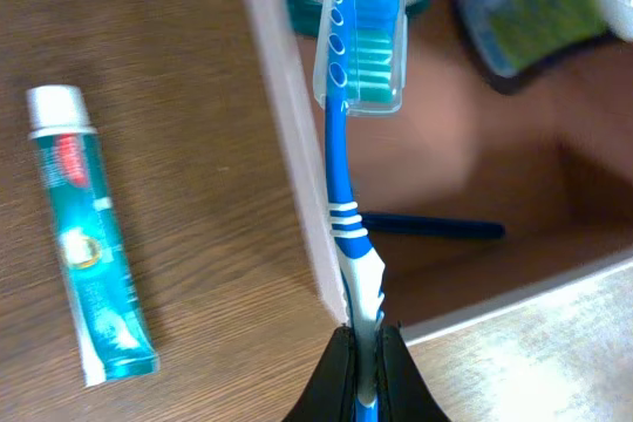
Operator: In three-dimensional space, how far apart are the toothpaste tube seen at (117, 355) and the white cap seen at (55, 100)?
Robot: 4.9 inches
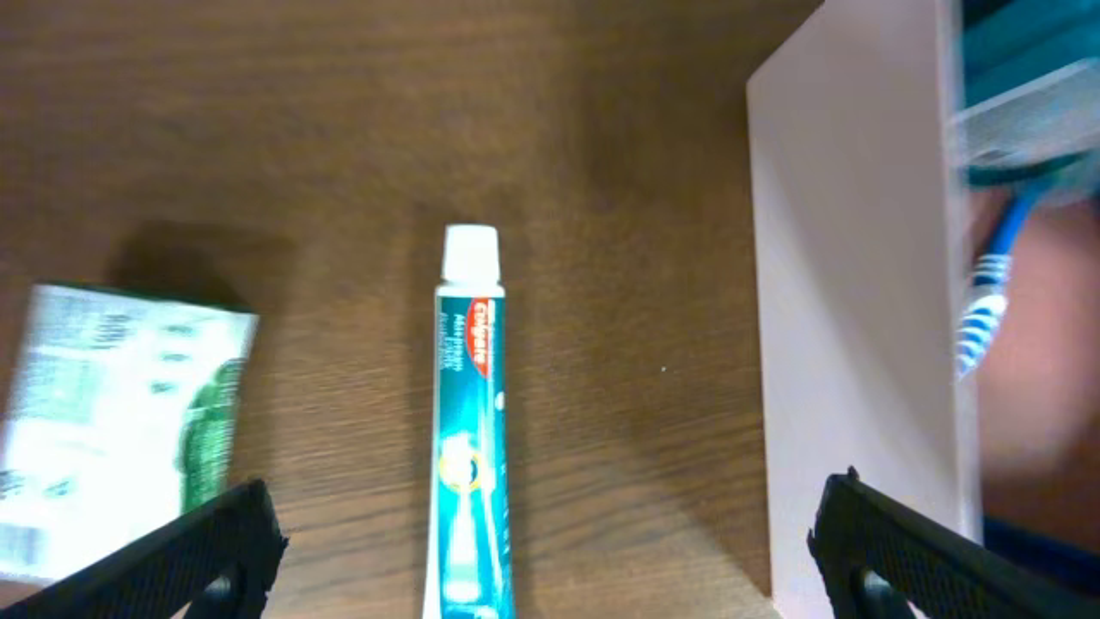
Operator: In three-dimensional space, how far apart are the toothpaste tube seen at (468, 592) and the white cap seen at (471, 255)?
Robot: 4.3 inches
